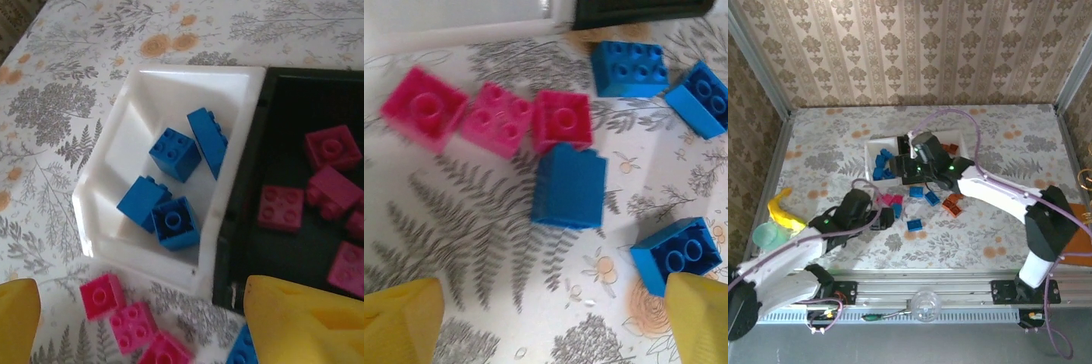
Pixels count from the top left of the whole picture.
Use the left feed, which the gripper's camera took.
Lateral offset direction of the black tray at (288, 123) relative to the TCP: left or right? Easy: right.
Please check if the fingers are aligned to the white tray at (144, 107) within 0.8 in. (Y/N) Y
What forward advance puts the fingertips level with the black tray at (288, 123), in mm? About 193 mm, forward only.
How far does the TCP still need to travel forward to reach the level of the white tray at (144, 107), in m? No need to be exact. 0.24 m more.
